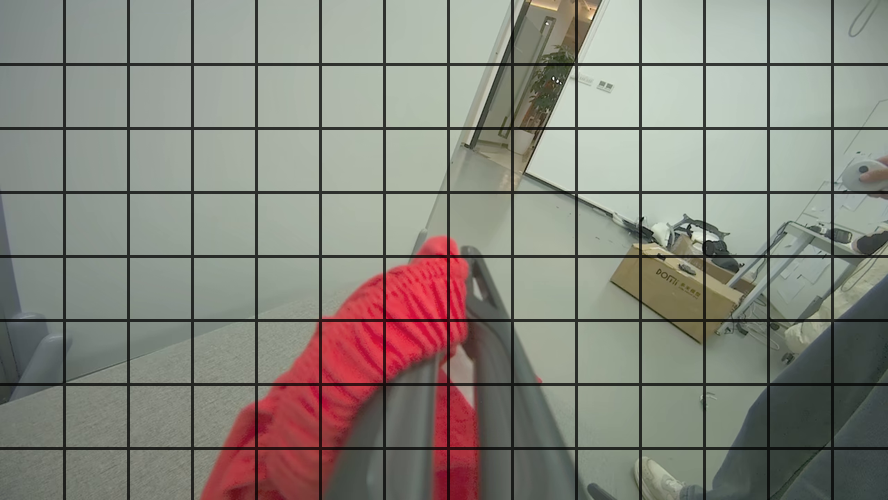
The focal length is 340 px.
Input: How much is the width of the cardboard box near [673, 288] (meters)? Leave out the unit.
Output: 0.32
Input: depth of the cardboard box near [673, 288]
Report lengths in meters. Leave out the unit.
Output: 1.81
